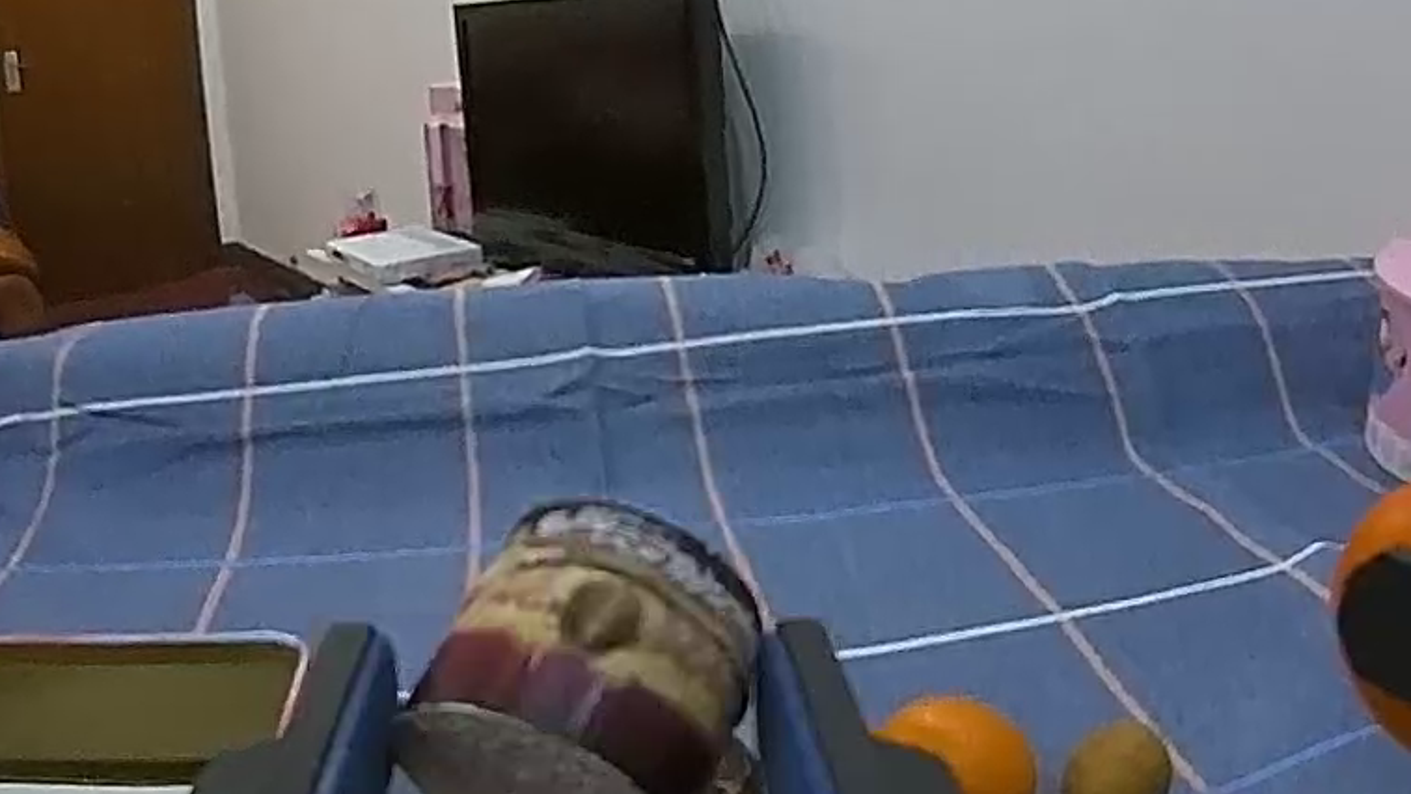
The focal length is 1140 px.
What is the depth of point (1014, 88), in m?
1.338
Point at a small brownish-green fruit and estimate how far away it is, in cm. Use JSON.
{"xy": [1113, 780], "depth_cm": 22.5}
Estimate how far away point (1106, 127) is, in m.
1.233
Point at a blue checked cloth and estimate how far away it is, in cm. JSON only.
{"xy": [1072, 435], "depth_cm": 43.5}
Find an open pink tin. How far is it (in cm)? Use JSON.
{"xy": [45, 675], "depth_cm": 25.8}
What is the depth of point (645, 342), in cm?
46.0
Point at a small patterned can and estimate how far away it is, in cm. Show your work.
Location: (588, 658)
Opposite edges: (455, 622), (721, 755)
Span in pixels = √((721 - 455)² + (755 - 622)²) = 297 px
Actual span ≈ 3.0 cm
Distance from the camera = focal length × actual span / span in pixels = 1140 × 3.0 / 297 = 11.5 cm
